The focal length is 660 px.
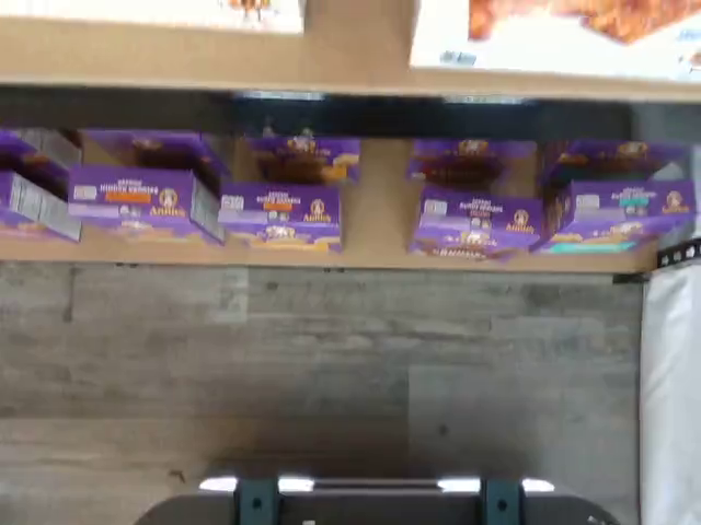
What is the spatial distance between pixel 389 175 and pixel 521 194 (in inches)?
7.70

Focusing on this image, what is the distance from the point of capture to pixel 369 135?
0.354m

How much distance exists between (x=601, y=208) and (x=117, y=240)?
65.1 cm

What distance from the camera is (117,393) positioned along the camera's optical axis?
3.259 feet

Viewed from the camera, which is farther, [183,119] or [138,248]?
[138,248]

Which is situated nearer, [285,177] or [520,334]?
[285,177]

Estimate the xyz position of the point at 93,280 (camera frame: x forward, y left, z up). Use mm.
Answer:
(1013, 406, -9)

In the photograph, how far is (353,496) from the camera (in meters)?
0.656

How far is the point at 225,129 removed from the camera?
0.350 metres

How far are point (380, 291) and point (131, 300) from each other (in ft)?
1.244

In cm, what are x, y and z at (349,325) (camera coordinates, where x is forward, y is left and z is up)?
(100.4, 1.5, -7.8)

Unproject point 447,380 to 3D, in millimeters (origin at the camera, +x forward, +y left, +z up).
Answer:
(993, -132, -159)

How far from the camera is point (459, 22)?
0.832 ft

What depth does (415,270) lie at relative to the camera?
1.012 meters

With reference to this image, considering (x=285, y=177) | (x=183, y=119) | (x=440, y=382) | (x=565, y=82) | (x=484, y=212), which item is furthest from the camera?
(x=440, y=382)

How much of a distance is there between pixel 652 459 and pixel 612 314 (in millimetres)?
215

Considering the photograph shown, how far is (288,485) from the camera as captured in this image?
26.59 inches

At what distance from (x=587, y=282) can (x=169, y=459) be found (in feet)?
2.235

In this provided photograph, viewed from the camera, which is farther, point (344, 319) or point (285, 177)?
point (344, 319)

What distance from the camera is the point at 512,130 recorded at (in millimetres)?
345

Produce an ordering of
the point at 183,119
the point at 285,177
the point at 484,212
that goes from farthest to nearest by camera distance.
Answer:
the point at 285,177, the point at 484,212, the point at 183,119

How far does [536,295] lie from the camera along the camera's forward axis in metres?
1.006

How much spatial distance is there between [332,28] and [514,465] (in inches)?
32.34
